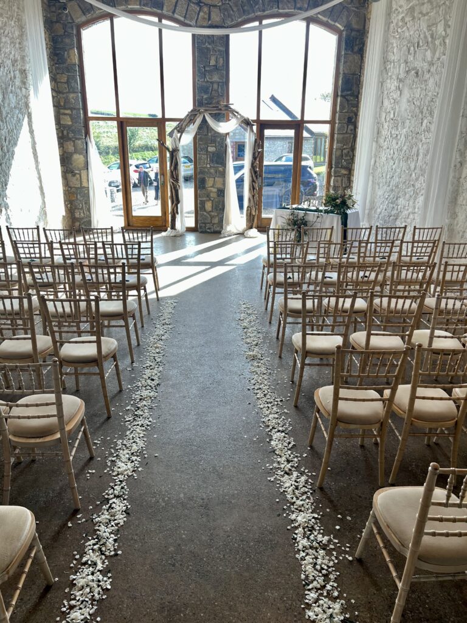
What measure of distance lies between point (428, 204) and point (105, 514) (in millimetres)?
5897

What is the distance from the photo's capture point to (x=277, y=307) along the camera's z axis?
17.0 ft

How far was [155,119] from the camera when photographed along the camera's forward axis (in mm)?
9352

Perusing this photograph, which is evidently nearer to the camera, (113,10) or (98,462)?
(98,462)

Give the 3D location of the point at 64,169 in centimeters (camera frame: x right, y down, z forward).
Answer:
(-374, -313, 932)

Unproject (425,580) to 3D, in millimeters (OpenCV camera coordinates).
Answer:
(705, 985, 1547)

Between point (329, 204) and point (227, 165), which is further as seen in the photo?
point (227, 165)

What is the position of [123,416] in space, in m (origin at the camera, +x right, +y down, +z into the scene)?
(-0.79, 0.75, 3.03)

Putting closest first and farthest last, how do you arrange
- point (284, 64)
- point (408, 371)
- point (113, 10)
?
point (408, 371)
point (113, 10)
point (284, 64)

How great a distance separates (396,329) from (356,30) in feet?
23.6

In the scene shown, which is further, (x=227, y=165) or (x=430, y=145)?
(x=227, y=165)

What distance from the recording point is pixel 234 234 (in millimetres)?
9555

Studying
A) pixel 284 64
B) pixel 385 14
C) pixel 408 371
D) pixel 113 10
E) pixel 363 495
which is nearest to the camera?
pixel 363 495

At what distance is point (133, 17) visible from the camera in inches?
254

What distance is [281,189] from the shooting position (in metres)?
9.89

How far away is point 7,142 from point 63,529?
688cm

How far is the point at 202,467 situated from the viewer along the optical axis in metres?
2.54

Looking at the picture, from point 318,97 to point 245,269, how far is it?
192 inches

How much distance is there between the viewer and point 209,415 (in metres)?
3.04

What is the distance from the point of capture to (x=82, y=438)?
9.27 feet

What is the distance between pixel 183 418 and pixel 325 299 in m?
1.99

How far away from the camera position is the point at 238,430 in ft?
9.46

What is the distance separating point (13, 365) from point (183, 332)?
256 centimetres
